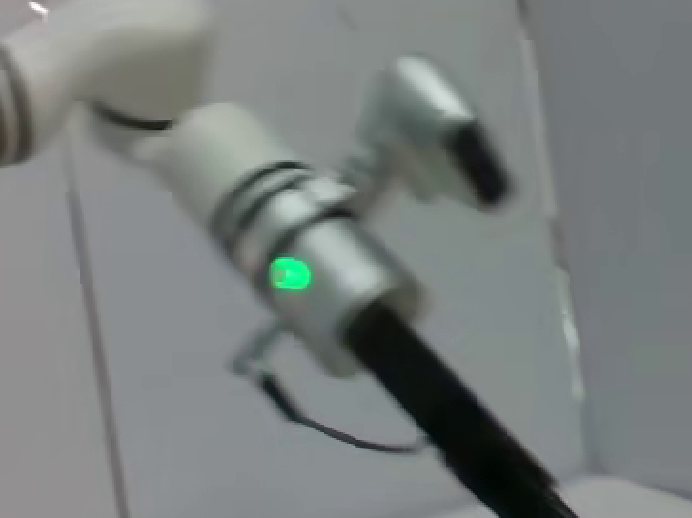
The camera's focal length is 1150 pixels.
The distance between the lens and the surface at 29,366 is 88.2cm.
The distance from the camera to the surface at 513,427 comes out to 99.9cm.
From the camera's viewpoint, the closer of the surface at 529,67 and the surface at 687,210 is the surface at 687,210.
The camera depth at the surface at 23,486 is 88.0cm.
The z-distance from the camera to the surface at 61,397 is 88.9cm.
